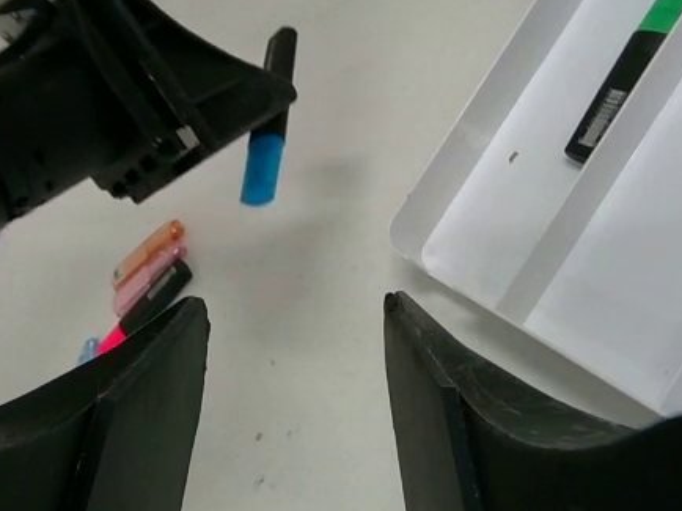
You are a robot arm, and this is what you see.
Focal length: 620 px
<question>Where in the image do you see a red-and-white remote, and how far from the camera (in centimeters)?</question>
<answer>I can't tell, because I don't see any red-and-white remote.</answer>
<question>How far off is point (357,412) from point (663,387)?</question>
<answer>15.8 cm.</answer>
<question>Give me the range from the camera to the highlighter at pixel (269,121).</question>
<answer>31.6 cm.</answer>
